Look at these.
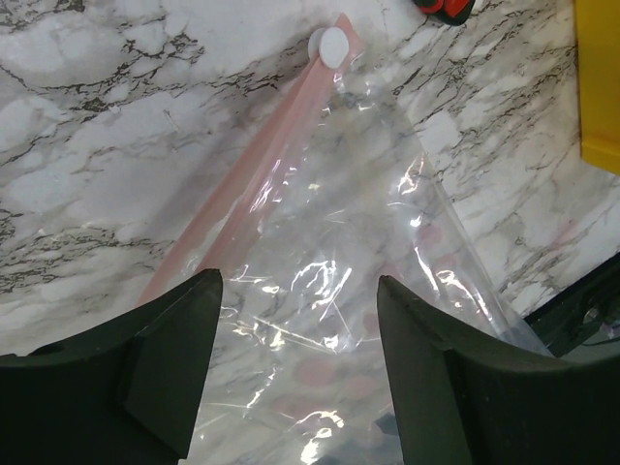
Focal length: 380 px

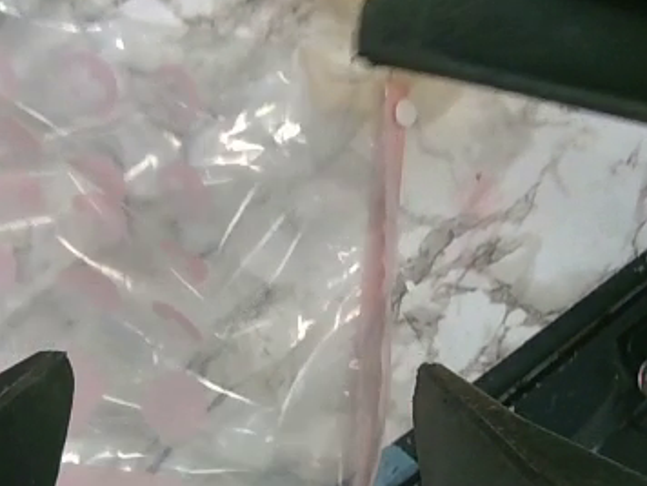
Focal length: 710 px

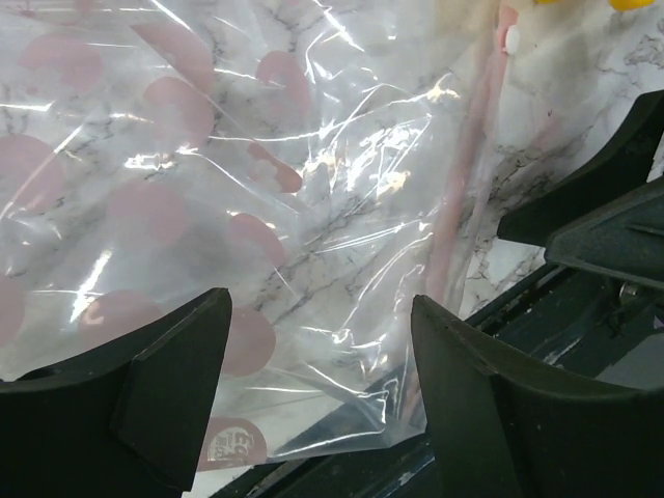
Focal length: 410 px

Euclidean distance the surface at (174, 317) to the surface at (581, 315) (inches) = 13.8
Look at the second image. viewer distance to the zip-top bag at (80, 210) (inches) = 13.0
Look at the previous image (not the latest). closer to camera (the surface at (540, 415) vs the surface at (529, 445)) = surface at (529, 445)
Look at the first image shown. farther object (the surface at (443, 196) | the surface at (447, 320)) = surface at (443, 196)
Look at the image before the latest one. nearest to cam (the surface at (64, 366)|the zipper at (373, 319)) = surface at (64, 366)
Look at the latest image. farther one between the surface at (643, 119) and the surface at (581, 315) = surface at (581, 315)
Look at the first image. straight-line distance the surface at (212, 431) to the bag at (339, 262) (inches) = 6.0
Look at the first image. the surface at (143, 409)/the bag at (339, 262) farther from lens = bag at (339, 262)
